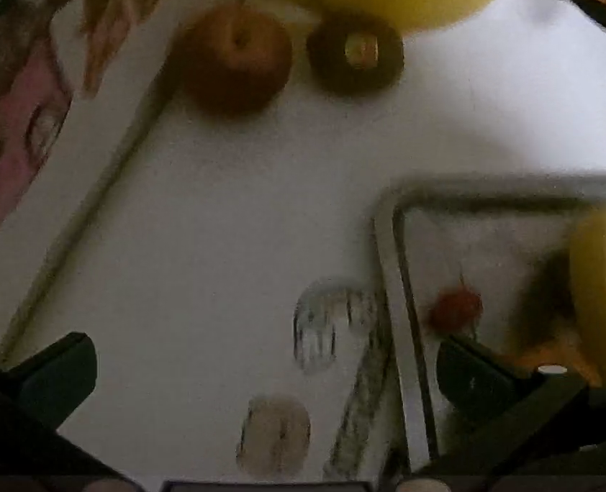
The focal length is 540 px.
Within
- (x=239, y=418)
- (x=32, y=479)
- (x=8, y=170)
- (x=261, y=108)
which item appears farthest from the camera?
(x=261, y=108)

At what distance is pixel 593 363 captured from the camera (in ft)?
0.790

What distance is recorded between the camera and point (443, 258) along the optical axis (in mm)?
308

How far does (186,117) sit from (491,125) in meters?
0.220

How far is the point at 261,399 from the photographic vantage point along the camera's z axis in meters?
0.254

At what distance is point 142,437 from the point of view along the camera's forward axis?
234 mm

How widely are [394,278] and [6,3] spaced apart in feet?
0.741

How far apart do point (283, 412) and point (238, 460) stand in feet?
0.108

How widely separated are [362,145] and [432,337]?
13.2 cm

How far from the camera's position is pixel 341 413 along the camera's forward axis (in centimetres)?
25.8

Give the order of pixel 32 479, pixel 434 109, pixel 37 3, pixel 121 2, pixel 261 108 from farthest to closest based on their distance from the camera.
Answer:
pixel 434 109, pixel 261 108, pixel 121 2, pixel 37 3, pixel 32 479

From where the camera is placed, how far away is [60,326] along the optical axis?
0.249m

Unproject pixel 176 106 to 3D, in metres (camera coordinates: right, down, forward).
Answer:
(-0.080, -0.089, 0.326)

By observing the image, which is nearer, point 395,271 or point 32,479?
point 32,479

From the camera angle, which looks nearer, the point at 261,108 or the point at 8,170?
the point at 8,170

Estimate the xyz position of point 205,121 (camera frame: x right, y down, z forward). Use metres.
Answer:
(-0.061, -0.078, 0.326)

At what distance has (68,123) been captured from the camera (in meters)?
0.213

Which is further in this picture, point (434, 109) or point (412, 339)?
point (434, 109)

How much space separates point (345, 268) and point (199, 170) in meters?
0.102

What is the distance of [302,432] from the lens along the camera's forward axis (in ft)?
0.821

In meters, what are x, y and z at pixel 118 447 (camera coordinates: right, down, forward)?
(-0.085, 0.097, 0.229)

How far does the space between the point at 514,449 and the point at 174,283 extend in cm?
22.6

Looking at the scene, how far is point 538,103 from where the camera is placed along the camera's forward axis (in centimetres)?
39.4
